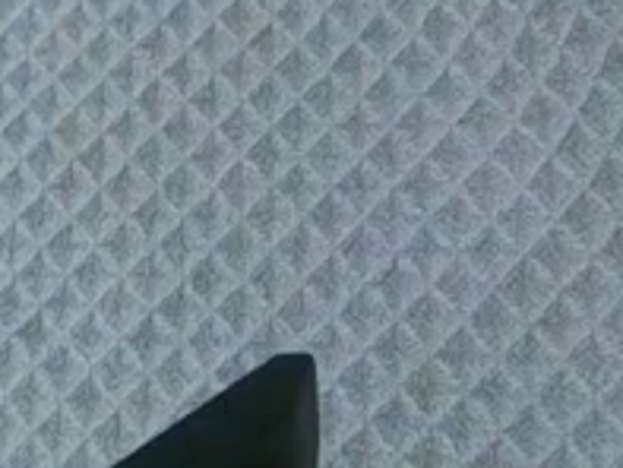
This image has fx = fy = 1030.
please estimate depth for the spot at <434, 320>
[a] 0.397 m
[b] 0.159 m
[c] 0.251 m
[b]
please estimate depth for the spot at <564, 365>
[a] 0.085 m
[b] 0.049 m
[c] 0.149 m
[c]
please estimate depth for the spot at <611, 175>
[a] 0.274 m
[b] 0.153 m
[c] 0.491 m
[b]
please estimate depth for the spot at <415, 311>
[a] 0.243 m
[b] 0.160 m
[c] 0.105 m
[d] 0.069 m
[b]
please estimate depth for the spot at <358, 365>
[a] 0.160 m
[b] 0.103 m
[a]
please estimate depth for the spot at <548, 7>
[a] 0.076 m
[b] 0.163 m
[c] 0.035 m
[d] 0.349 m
[b]
